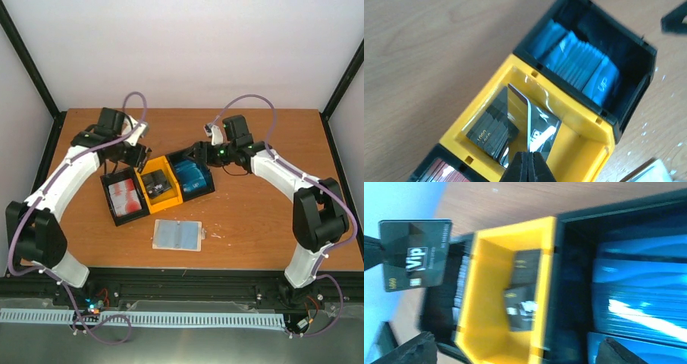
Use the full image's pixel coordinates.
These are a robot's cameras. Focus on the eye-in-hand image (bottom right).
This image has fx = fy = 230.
Operator: Please work out how wide the black credit card seen at <415, 255> is.
A) 5 centimeters B) 10 centimeters
Robot: A
Operator: Tell me how far into the scene the black credit card seen at <415, 255> sits, measured from the camera.
A) 38 centimeters B) 21 centimeters
Robot: B
